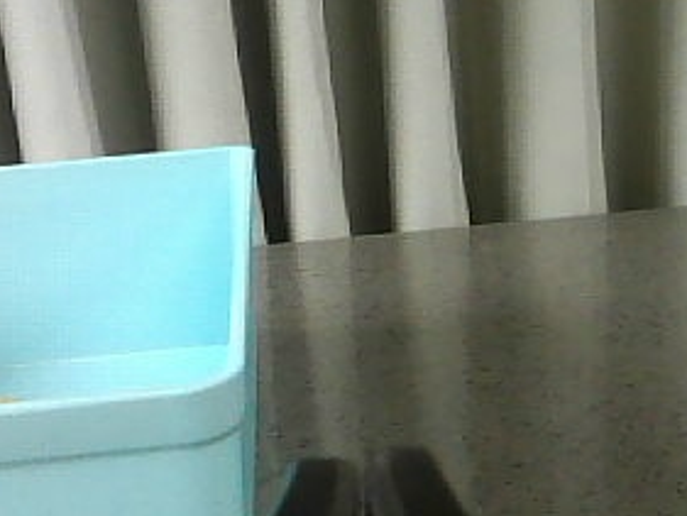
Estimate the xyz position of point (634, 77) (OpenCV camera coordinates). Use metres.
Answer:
(0.195, -0.122, 0.797)

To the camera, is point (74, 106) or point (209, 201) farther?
point (74, 106)

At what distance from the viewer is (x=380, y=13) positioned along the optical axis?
760 millimetres

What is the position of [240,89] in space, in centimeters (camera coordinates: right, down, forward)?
(-6.6, -10.8, 77.0)

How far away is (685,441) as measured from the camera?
0.46 m

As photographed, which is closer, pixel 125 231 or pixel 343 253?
pixel 125 231

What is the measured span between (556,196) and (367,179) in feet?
0.41

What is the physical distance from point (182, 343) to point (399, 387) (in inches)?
4.90

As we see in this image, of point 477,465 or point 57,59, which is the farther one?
point 57,59

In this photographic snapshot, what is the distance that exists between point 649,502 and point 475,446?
79 millimetres

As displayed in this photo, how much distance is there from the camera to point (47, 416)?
0.28 metres

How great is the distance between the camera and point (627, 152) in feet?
2.67

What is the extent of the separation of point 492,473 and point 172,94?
0.40 meters

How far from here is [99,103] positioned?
76.9 centimetres

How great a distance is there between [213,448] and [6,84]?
22.60 inches

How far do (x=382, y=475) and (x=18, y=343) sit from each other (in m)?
0.52

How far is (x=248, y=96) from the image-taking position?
0.78m

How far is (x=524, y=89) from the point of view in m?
0.77

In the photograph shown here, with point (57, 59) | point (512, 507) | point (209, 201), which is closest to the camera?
point (512, 507)

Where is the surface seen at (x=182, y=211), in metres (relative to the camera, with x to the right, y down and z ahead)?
(-0.078, -0.023, 0.583)

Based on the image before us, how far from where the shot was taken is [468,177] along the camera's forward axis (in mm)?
807

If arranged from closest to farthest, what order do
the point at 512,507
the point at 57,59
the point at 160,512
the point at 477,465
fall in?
the point at 160,512
the point at 512,507
the point at 477,465
the point at 57,59

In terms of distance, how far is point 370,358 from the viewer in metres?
0.58
